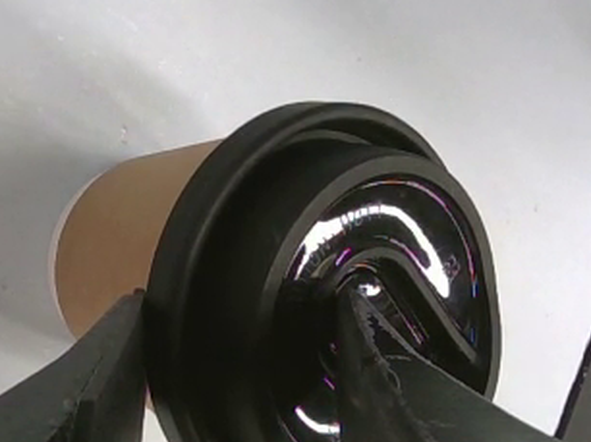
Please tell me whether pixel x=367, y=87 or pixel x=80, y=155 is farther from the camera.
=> pixel x=367, y=87
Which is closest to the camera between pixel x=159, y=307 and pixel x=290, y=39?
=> pixel x=159, y=307
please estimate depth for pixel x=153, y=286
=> 14 cm
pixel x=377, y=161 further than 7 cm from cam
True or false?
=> true
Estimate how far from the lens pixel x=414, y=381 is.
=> 10 cm
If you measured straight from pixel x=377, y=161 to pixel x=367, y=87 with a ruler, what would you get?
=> 15 cm
